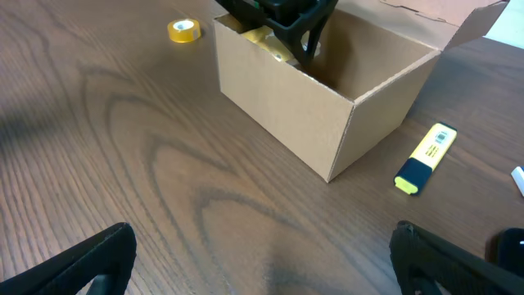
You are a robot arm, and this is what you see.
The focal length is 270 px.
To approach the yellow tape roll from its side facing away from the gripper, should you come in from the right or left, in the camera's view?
Left.

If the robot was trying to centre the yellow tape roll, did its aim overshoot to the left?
No.

